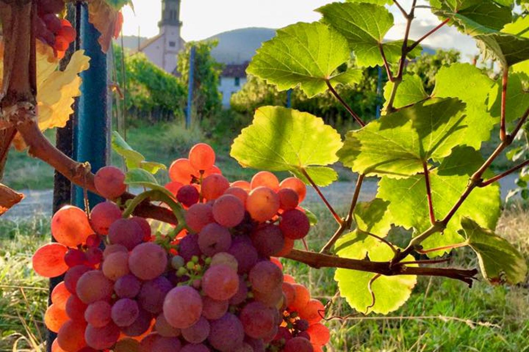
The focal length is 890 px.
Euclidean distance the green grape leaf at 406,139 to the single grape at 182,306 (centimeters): 16.2
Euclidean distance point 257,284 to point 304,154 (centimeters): 13.3
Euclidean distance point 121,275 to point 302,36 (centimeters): 19.6
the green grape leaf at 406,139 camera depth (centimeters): 47.6
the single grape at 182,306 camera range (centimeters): 38.8
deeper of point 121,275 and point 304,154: point 304,154
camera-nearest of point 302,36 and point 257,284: point 257,284
